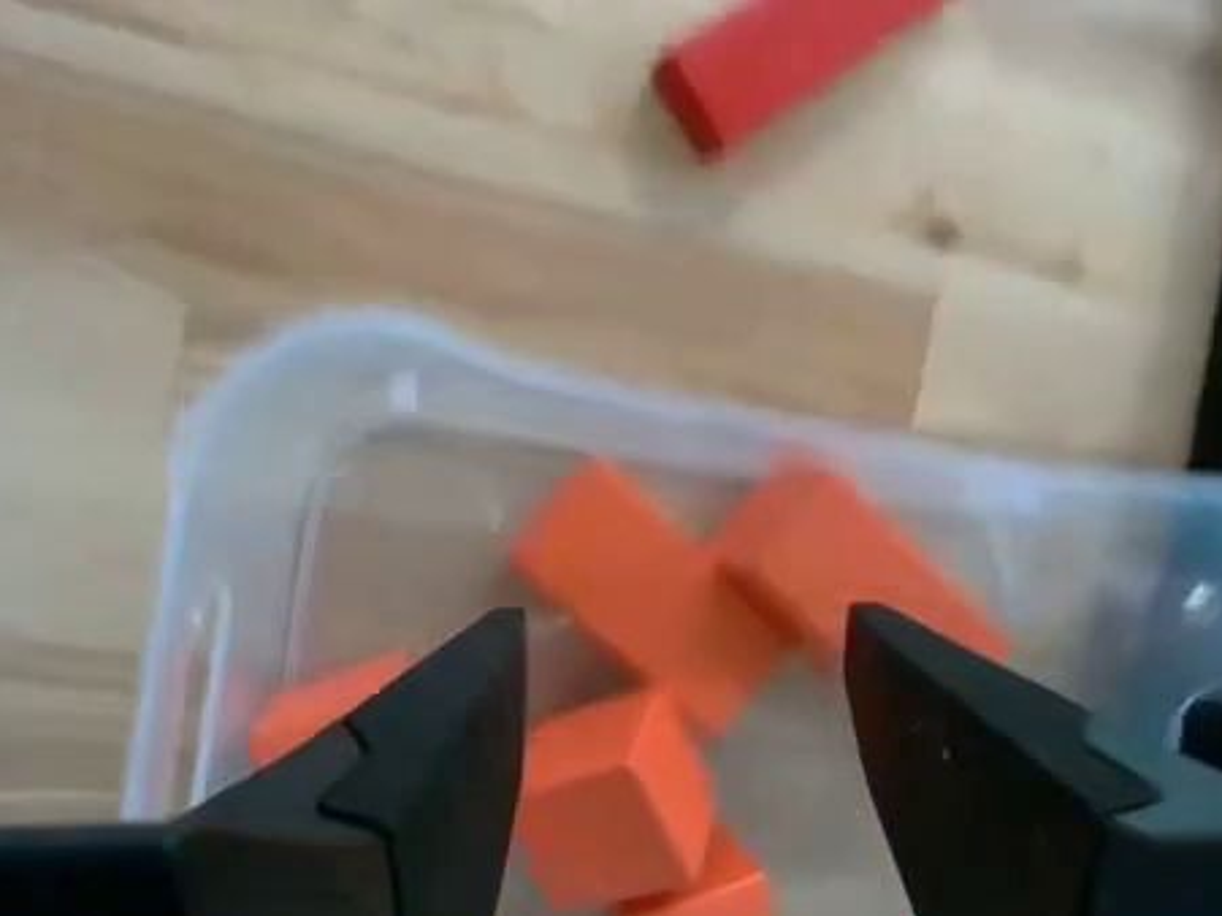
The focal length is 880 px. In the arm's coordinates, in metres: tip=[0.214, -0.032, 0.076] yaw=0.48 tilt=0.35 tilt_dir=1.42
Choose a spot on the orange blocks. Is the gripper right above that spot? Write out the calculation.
Orange blocks: at (651, 602)
Spot straight below the gripper: (590, 550)
Error right in the image ≈ 0.012 m
Error up in the image ≈ -0.011 m
Image right, in the arm's axes = (cos(yaw), sin(yaw)) = (cos(0.48), sin(0.48)) = (0.887, 0.462)
Image up, in the arm's axes = (-sin(yaw), cos(yaw)) = (-0.462, 0.887)
Move = error right × image right + error up × image up = 0.012 × (0.887, 0.462) + (-0.011) × (-0.462, 0.887) = (0.016, -0.004) m
Target = tip + move = (0.214, -0.032) + (0.016, -0.004) = (0.230, -0.036) m
Distance to move = √(0.016² + (-0.004)²) = 0.016 m
Lined up (within 0.02 m)? 0.016 < 0.02, so yes
